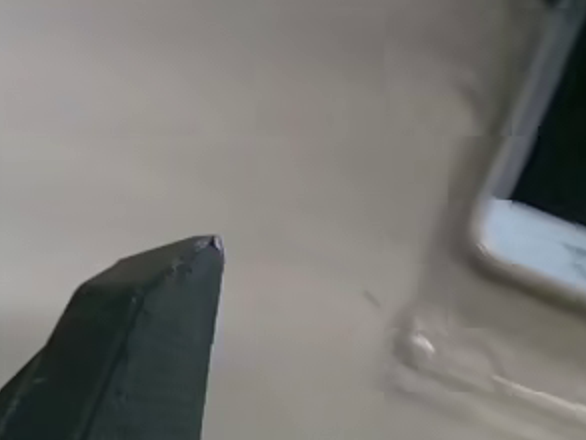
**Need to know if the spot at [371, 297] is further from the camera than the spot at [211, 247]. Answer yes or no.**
yes

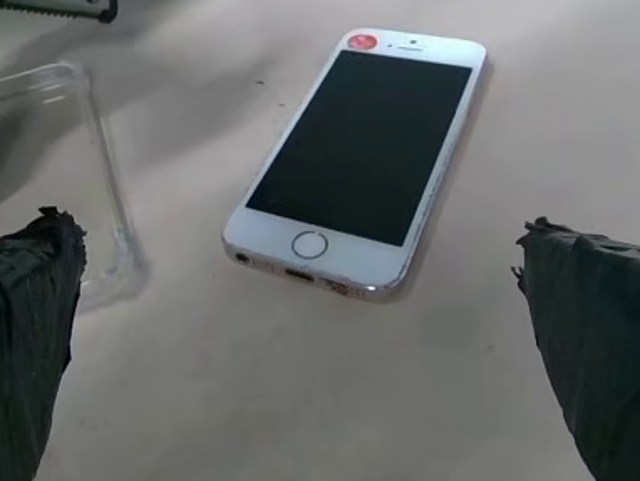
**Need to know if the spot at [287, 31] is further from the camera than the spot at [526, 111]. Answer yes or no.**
yes

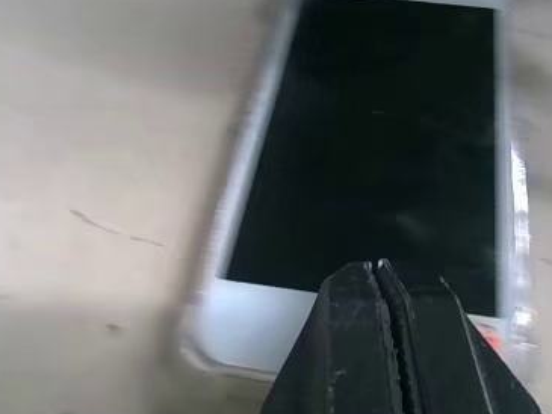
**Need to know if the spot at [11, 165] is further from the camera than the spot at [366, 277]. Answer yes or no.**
yes

